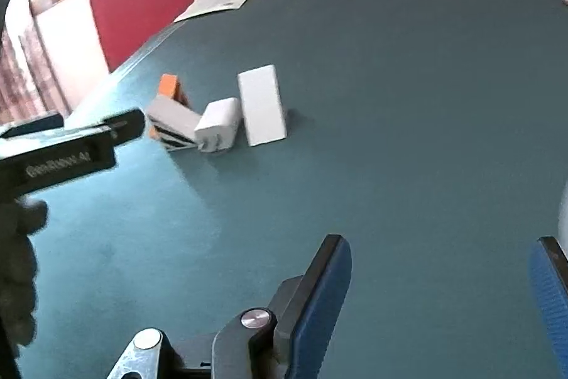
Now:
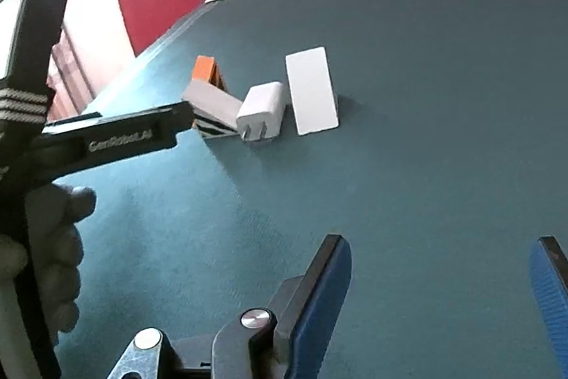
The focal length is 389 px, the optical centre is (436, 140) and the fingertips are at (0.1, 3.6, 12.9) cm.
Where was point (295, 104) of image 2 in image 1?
[247, 117]
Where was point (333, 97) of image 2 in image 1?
[281, 111]
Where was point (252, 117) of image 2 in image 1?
[208, 130]
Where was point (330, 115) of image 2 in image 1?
[278, 127]
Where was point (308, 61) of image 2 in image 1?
[259, 78]
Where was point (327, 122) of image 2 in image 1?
[276, 134]
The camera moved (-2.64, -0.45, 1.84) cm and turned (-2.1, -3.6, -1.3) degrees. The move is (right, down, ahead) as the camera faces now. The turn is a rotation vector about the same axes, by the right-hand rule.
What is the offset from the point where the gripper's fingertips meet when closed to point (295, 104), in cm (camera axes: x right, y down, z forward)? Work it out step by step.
In image 1: (247, 117)
Lens distortion: too large to triangulate
Depth by eye ≈ 25.8 cm
Right of the camera ≈ -9.9 cm
Down from the camera ≈ -2.5 cm
Offset = (right, down, depth) − fingertips = (-9.9, -2.5, 25.8) − (0.1, 3.6, 12.9) = (-10.0, -6.1, 12.9) cm
Between the fingers? no
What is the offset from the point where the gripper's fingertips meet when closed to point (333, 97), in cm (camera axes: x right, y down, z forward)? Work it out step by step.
In image 1: (281, 111)
Lens distortion: too large to triangulate
Depth by eye ≈ 26.1 cm
Right of the camera ≈ -7.2 cm
Down from the camera ≈ -3.0 cm
Offset = (right, down, depth) − fingertips = (-7.2, -3.0, 26.1) − (0.1, 3.6, 12.9) = (-7.3, -6.6, 13.2) cm
Between the fingers? no
